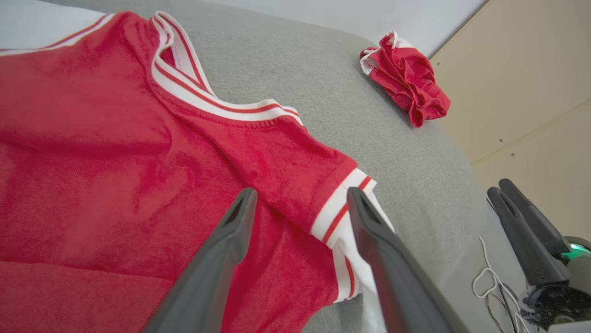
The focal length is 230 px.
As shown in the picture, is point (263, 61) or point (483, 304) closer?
point (263, 61)

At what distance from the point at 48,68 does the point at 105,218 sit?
0.351 feet

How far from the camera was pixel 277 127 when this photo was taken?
166mm

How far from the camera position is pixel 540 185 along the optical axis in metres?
0.82

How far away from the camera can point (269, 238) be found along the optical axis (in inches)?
6.08

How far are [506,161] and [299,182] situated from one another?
3.764 feet

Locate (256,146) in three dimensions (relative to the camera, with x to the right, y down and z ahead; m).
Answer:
(-0.027, -0.009, 0.164)

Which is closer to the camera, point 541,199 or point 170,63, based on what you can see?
point 170,63

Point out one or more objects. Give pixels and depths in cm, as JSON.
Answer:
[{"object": "garment", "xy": [102, 152], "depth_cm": 13.2}]

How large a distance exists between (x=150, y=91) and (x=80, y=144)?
60 mm

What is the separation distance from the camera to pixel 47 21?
0.597 ft

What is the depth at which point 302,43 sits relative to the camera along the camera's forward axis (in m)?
0.35

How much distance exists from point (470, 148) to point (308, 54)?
103.3 cm

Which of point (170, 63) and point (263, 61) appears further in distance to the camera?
point (263, 61)

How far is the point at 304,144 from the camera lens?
0.16 meters

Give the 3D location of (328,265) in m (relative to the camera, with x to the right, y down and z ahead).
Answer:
(0.023, 0.071, 0.151)

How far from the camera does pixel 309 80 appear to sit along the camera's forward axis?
0.29 meters

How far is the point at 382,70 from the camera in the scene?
35.7 cm
